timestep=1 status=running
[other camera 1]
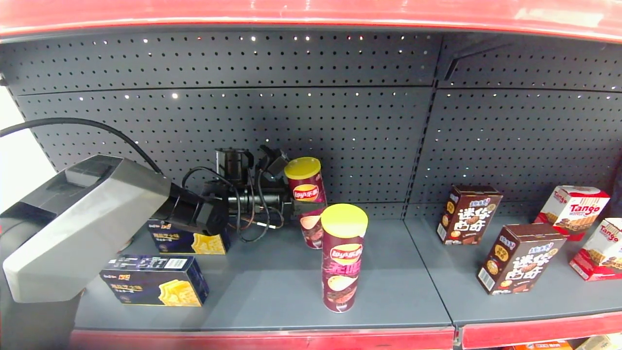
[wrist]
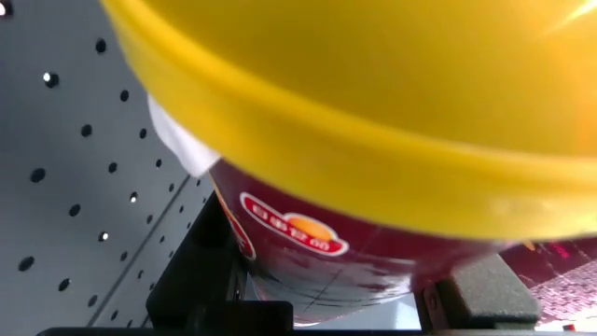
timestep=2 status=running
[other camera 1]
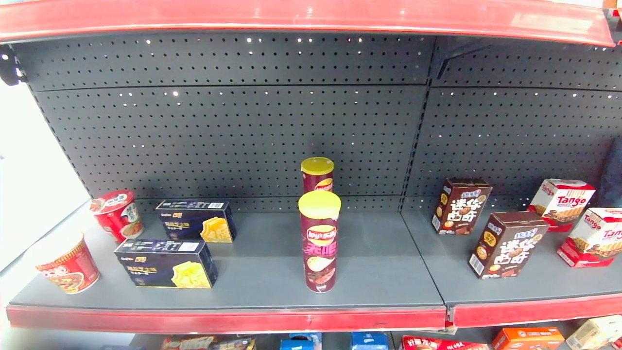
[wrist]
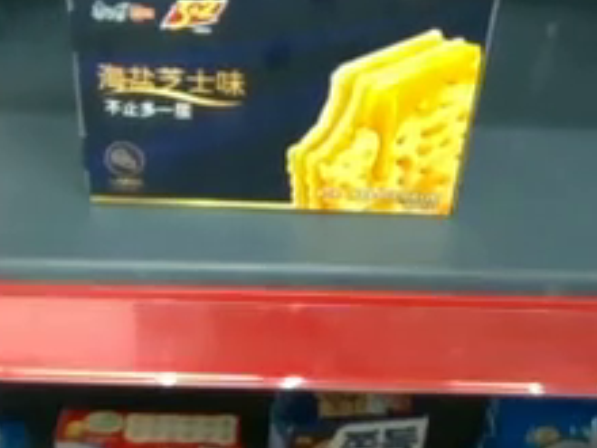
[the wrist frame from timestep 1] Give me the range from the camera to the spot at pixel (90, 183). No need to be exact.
130 millimeters
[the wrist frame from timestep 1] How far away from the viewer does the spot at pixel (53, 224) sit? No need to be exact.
117 millimeters
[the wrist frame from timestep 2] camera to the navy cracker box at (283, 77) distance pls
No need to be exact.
344 millimeters
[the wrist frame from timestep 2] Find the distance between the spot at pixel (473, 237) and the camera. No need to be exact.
374 millimeters
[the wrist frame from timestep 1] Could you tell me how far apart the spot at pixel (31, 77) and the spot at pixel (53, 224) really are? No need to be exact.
55 millimeters
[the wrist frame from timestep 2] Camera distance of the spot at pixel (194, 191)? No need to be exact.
371 millimeters
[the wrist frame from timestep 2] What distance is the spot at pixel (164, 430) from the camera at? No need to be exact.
666 millimeters
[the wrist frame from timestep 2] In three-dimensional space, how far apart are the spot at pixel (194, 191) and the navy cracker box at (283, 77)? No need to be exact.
62 millimeters
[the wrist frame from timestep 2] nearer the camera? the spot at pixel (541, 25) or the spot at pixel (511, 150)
the spot at pixel (511, 150)
